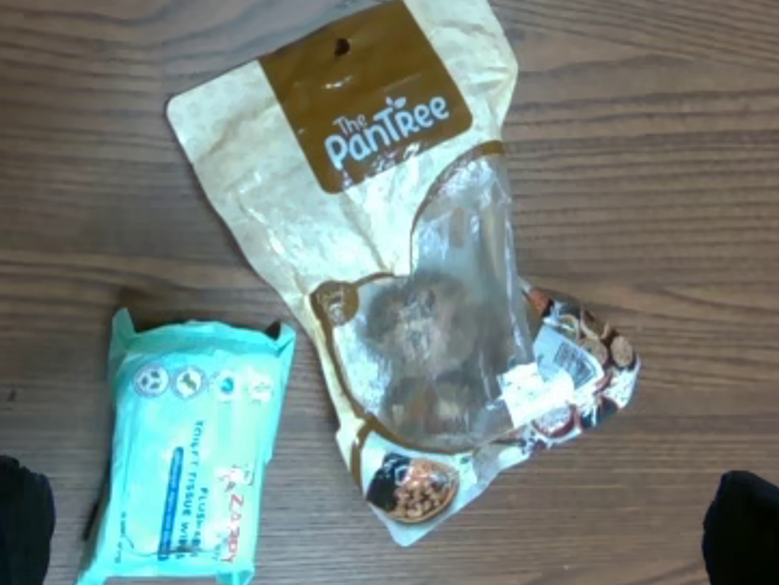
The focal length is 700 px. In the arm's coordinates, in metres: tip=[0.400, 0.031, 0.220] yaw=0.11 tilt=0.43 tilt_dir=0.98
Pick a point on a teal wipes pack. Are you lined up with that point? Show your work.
Teal wipes pack: pixel (186, 445)
Spot straight below the gripper: (224, 262)
Offset right in the picture ≈ -0.019 m
Offset up in the picture ≈ -0.073 m
Picture right, in the arm's axes = (cos(yaw), sin(yaw)) = (cos(0.11), sin(0.11)) = (0.994, 0.110)
Picture up, in the arm's axes = (-sin(yaw), cos(yaw)) = (-0.110, 0.994)
Move = offset right · picture right + offset up · picture up = -0.019 · (0.994, 0.110) + (-0.073) · (-0.110, 0.994) = (-0.011, -0.075) m
Goal = tip + move = (0.400, 0.031) + (-0.011, -0.075) = (0.389, -0.044) m
Distance to move = √((-0.011)² + (-0.075)²) = 0.076 m
Lined up (within 0.02 m)? 0.076 ≥ 0.02, so no
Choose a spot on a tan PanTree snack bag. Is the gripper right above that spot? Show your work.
Tan PanTree snack bag: pixel (413, 229)
Spot straight below the gripper: (224, 262)
Offset right in the picture ≈ 0.076 m
Offset up in the picture ≈ 0.017 m
Picture right, in the arm's axes = (cos(yaw), sin(yaw)) = (cos(0.11), sin(0.11)) = (0.994, 0.110)
Picture up, in the arm's axes = (-sin(yaw), cos(yaw)) = (-0.110, 0.994)
Move = offset right · picture right + offset up · picture up = 0.076 · (0.994, 0.110) + 0.017 · (-0.110, 0.994) = (0.074, 0.025) m
Goal = tip + move = (0.400, 0.031) + (0.074, 0.025) = (0.474, 0.056) m
Distance to move = √(0.074² + 0.025²) = 0.078 m
Lined up (within 0.02 m)? 0.078 ≥ 0.02, so no
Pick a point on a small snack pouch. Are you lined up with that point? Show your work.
Small snack pouch: pixel (553, 381)
Spot straight below the gripper: (224, 262)
Offset right in the picture ≈ 0.136 m
Offset up in the picture ≈ -0.048 m
Picture right, in the arm's axes = (cos(yaw), sin(yaw)) = (cos(0.11), sin(0.11)) = (0.994, 0.110)
Picture up, in the arm's axes = (-sin(yaw), cos(yaw)) = (-0.110, 0.994)
Move = offset right · picture right + offset up · picture up = 0.136 · (0.994, 0.110) + (-0.048) · (-0.110, 0.994) = (0.140, -0.033) m
Goal = tip + move = (0.400, 0.031) + (0.140, -0.033) = (0.540, -0.002) m
Distance to move = √(0.140² + (-0.033)²) = 0.144 m
Lined up (within 0.02 m)? 0.144 ≥ 0.02, so no
